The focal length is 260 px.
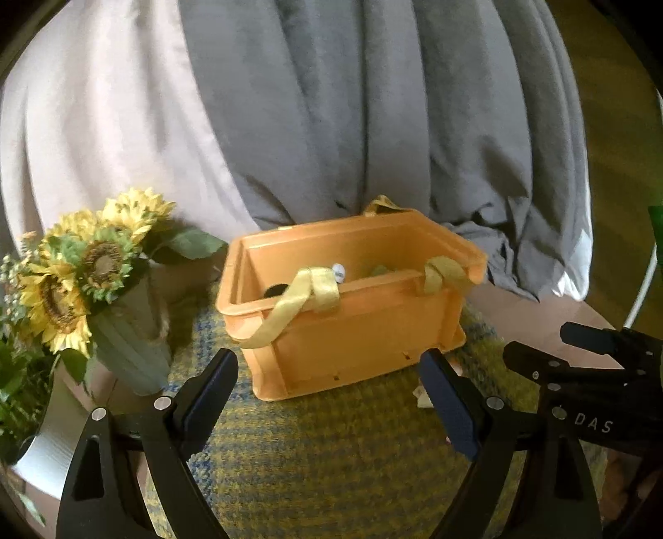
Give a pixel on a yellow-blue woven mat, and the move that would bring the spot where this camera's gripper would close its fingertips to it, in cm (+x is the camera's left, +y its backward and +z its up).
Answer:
(323, 456), offset (0.5, -8.5, -14.3)

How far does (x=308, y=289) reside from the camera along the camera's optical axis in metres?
0.21

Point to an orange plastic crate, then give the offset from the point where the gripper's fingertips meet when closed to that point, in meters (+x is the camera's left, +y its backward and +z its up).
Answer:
(352,319), offset (-0.024, -0.119, -0.002)

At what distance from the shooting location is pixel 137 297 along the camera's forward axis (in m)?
0.24

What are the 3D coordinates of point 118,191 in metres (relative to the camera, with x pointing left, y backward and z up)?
(0.337, -0.285, 0.145)

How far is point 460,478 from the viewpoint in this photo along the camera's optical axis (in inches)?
6.66

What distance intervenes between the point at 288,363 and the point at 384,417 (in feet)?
0.40

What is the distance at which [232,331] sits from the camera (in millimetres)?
214

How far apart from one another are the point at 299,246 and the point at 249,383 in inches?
8.15

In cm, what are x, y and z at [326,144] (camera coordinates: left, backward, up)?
(0.3, -33.4, 20.1)

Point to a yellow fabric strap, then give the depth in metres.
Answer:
(290, 307), 0.207 metres

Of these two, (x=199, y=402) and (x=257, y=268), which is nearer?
(x=199, y=402)

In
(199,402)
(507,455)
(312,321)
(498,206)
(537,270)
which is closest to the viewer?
(507,455)

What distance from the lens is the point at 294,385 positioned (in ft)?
0.93

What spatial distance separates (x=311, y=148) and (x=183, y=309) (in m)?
0.34

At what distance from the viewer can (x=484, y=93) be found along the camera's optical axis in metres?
0.27

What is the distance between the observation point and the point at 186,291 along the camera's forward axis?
0.41 metres

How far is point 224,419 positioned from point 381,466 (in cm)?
18.6

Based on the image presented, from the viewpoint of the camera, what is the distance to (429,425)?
232mm

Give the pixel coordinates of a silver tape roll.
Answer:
(46, 452)

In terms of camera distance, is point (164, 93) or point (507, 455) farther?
point (164, 93)
